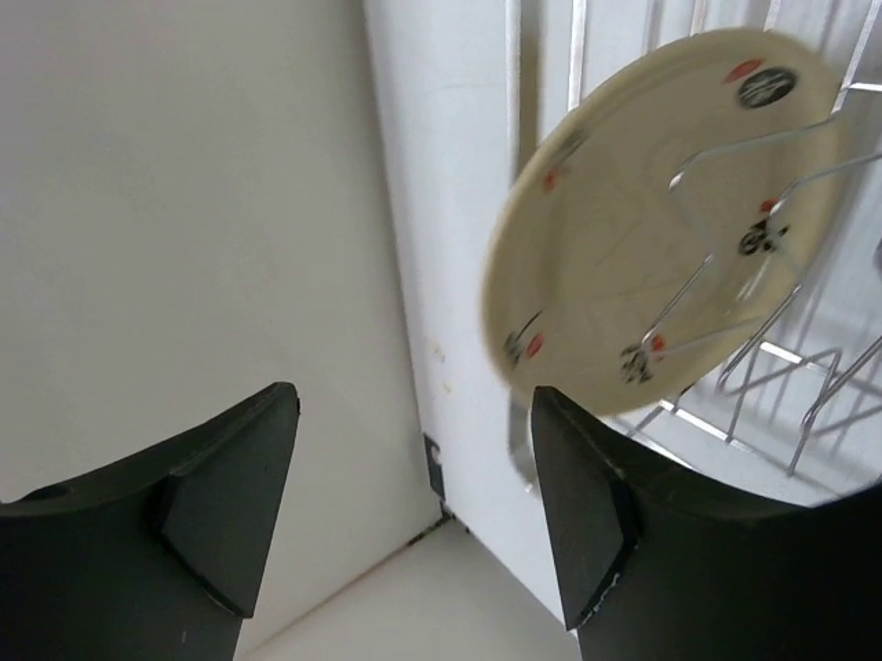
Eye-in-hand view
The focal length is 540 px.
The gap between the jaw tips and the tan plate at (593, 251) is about 9 cm.
